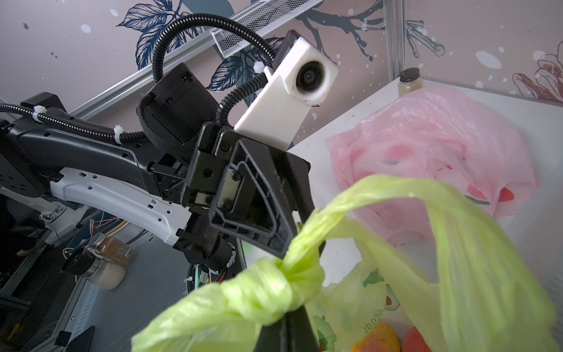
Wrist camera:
- What distance separates point x=310, y=24 from the camera?
- The range from the camera to point x=310, y=24 is 0.594 meters.
- What is the depth value of point x=359, y=78?
- The camera is separated from point x=359, y=78 by 0.732 meters.
- hey which is further back, point x=224, y=198 or point x=57, y=29
- Of point x=224, y=198 and point x=57, y=29, the one sitting further away is point x=57, y=29.
- camera to point x=69, y=183 distance pls
- Point x=69, y=183 sits 0.300 meters from the camera.
